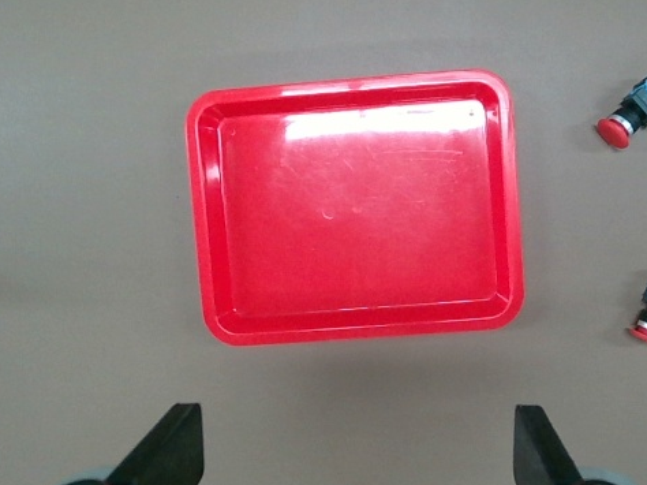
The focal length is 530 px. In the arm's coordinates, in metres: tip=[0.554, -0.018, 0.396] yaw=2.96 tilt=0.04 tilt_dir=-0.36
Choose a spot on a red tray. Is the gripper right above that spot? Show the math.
Red tray: at (356, 200)
Where the gripper would land: (397, 244)
Gap right in the image ≈ -0.042 m
Gap up in the image ≈ 0.047 m
Image right, in the arm's axes = (cos(yaw), sin(yaw)) = (cos(2.96), sin(2.96)) = (-0.984, 0.181)
Image up, in the arm's axes = (-sin(yaw), cos(yaw)) = (-0.181, -0.984)
Move = gap right × image right + gap up × image up = -0.042 × (-0.984, 0.181) + 0.047 × (-0.181, -0.984) = (0.033, -0.054) m
Goal = tip + move = (0.554, -0.018) + (0.033, -0.054) = (0.587, -0.072) m
Length of the move = √(0.033² + (-0.054)²) = 0.063 m
Lined up (within 0.02 m)? 0.063 ≥ 0.02, so no
